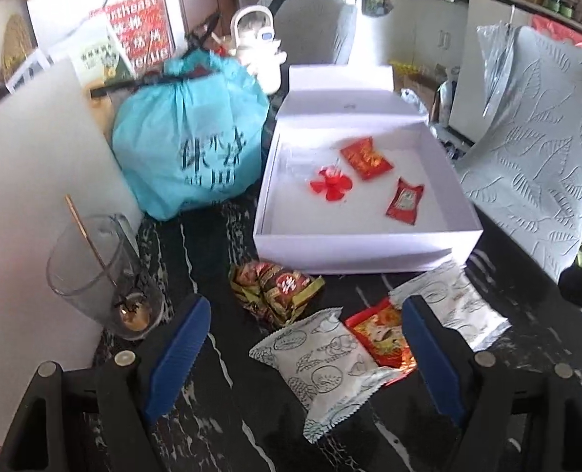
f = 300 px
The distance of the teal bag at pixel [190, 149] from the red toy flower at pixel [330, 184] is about 17.9 cm.
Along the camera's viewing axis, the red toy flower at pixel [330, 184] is 37.6 cm out.
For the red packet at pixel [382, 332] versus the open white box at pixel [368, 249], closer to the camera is the red packet.
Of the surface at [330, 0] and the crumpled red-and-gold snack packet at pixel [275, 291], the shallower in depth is the crumpled red-and-gold snack packet at pixel [275, 291].
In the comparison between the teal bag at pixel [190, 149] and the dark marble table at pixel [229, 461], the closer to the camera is the dark marble table.
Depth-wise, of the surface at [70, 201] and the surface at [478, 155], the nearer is the surface at [70, 201].
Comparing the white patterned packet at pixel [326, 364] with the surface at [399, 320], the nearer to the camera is the white patterned packet at pixel [326, 364].
